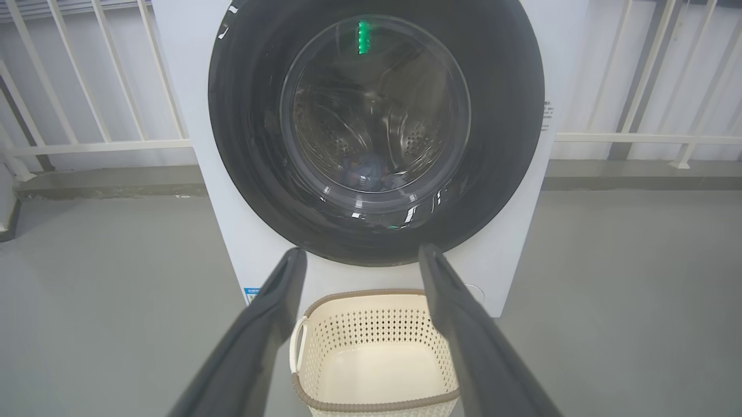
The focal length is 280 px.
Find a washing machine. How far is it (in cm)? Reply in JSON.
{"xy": [372, 108], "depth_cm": 44.9}
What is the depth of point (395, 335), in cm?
57.1
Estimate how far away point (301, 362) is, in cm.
42.6
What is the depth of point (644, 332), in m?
0.574
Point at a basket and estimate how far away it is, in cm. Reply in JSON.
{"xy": [372, 365], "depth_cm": 54.4}
